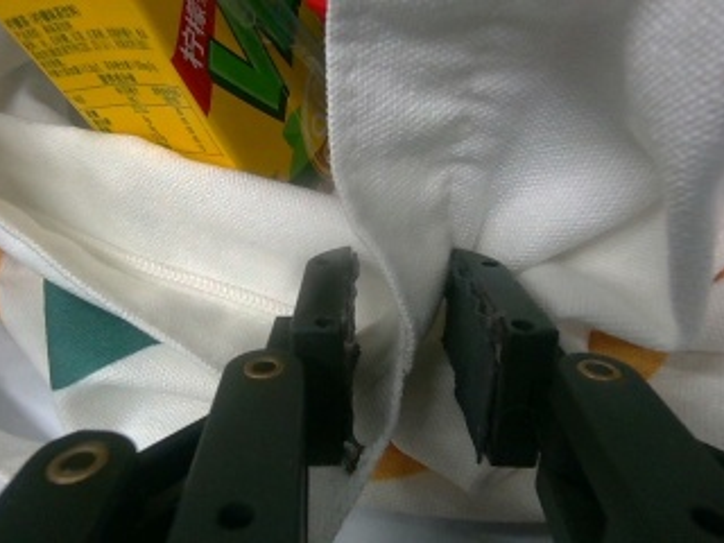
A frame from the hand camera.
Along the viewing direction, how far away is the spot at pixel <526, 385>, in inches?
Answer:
2.7 in
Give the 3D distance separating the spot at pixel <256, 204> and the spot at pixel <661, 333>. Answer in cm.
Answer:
8.9 cm
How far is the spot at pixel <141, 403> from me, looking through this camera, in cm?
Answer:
10.6 cm
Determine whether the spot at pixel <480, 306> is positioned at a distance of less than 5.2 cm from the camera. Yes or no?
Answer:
no
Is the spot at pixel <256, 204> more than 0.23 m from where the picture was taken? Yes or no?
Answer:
no
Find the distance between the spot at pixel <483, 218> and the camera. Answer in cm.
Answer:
9.2 cm
